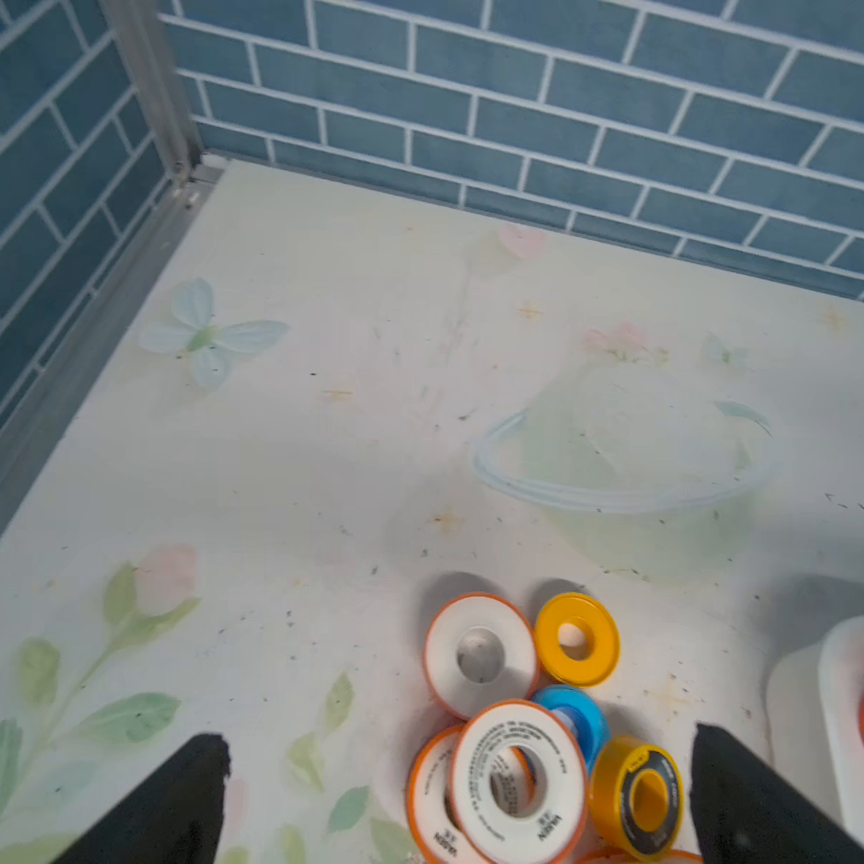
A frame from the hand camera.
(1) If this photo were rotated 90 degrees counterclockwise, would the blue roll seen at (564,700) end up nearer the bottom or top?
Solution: Top.
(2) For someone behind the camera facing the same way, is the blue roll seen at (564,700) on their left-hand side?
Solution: No.
